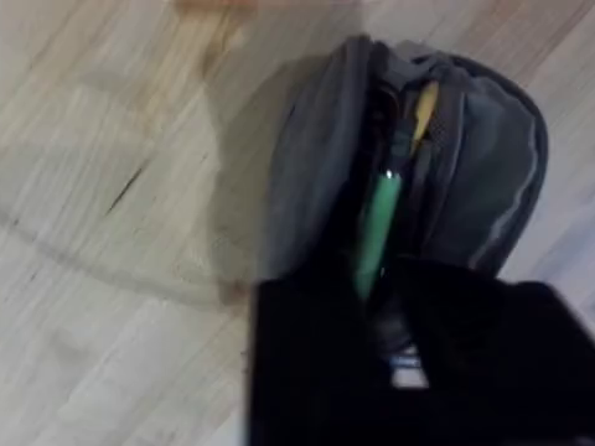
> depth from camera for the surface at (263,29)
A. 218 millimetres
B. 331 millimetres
A
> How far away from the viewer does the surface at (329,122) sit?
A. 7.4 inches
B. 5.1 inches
A
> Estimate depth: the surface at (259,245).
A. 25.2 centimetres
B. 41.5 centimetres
A
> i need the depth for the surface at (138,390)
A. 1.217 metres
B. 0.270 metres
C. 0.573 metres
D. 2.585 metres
B
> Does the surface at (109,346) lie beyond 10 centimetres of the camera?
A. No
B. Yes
B
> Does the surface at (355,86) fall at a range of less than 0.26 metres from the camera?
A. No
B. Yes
B
